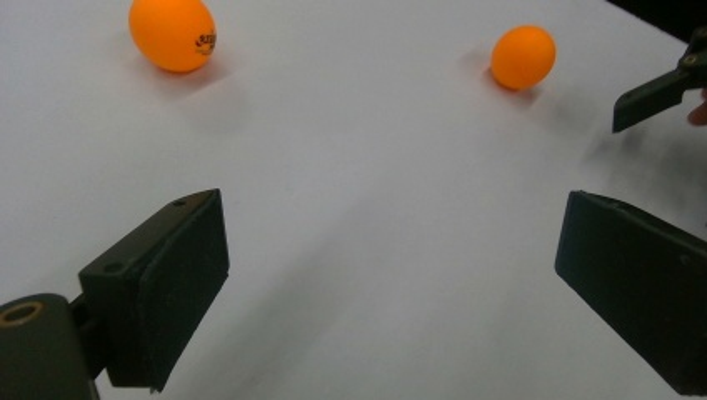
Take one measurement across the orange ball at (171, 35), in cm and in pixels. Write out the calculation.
True size ≈ 3.8 cm
Endpoints: (132, 35), (215, 35)
Size in pixels = 215 − 132 = 83 px
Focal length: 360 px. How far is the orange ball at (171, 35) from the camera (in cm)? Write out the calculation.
Depth = focal length × true size / size in pixels = 360 × 3.8 / 83 = 16.5 cm
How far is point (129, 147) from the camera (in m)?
0.167
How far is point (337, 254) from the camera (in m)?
0.163
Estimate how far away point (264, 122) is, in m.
0.192
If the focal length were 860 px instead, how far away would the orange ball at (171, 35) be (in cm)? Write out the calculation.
Depth = focal length × true size / size in pixels = 860 × 3.8 / 83 = 39.4 cm
